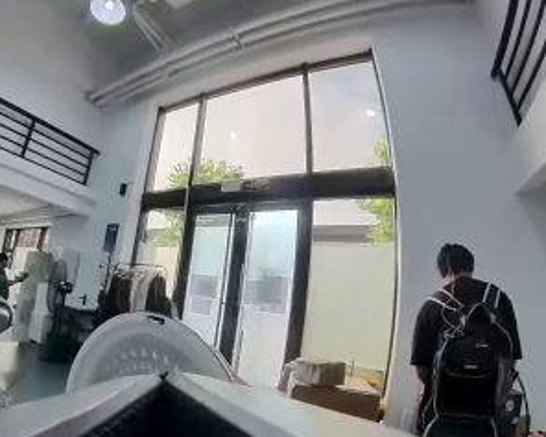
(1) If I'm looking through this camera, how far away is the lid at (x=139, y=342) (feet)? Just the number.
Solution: 0.9
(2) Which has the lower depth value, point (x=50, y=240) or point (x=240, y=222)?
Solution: point (x=240, y=222)
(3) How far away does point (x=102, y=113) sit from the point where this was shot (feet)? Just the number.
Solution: 14.9
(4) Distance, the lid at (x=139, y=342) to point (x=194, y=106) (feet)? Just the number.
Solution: 15.7
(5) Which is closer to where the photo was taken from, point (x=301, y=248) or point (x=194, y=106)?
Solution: point (x=301, y=248)
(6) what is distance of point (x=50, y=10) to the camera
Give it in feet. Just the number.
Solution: 10.6
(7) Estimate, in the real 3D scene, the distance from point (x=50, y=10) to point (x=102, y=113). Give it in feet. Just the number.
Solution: 7.2
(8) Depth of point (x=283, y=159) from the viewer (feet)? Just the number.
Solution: 11.8
